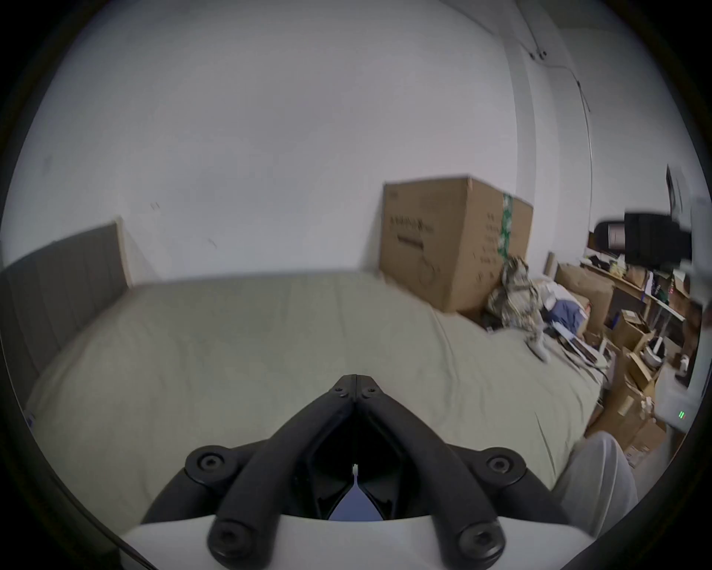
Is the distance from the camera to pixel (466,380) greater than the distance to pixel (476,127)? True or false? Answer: false
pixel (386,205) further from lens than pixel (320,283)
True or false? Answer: true
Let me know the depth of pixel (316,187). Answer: 38.0 in
